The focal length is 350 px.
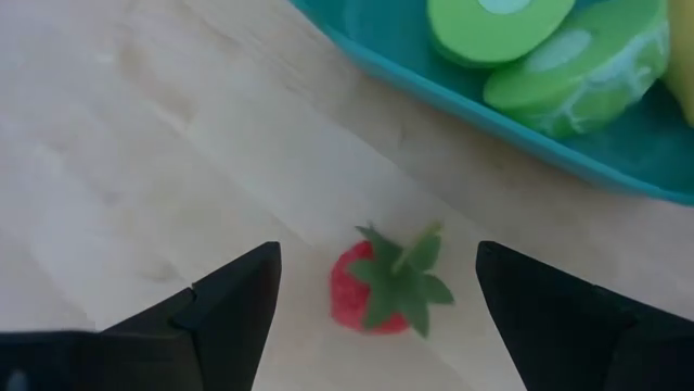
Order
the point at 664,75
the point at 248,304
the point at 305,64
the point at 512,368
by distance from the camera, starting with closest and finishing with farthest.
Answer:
the point at 248,304, the point at 664,75, the point at 512,368, the point at 305,64

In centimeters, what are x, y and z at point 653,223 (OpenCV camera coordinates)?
(10.1, 0.8, 11.6)

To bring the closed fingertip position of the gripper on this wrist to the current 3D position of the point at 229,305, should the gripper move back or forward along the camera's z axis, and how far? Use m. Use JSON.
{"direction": "back", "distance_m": 0.038}

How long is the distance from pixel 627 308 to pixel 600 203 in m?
0.067

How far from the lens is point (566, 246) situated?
12.1 centimetres

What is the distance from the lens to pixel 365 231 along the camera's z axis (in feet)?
0.430

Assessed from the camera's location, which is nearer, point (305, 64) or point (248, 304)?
point (248, 304)

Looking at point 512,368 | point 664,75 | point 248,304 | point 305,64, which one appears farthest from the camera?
point 305,64

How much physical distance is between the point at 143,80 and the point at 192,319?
5.47 inches

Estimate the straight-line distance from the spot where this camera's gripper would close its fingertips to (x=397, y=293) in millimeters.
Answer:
11

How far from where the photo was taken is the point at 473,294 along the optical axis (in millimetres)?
127

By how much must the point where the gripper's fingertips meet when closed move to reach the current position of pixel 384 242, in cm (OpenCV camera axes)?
(0.1, -0.6, 0.0)

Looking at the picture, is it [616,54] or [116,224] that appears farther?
[116,224]

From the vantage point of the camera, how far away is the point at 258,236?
0.473ft

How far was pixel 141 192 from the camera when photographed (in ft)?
0.511

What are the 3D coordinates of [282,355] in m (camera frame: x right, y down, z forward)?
(-0.027, 0.062, 0.140)

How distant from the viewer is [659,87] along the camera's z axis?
0.114 m

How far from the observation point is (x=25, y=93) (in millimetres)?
171

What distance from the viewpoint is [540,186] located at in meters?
0.123

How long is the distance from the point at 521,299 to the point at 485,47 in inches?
2.85

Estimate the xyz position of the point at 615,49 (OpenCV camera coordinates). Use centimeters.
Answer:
(6.7, -3.8, 8.8)

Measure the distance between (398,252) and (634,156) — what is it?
0.281 ft

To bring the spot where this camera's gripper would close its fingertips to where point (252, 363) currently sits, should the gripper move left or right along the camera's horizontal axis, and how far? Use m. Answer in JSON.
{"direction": "left", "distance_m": 0.034}

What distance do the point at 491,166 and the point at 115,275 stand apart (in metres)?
0.166

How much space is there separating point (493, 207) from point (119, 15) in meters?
0.186

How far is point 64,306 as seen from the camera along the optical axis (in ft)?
0.529

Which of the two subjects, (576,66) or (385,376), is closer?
(576,66)
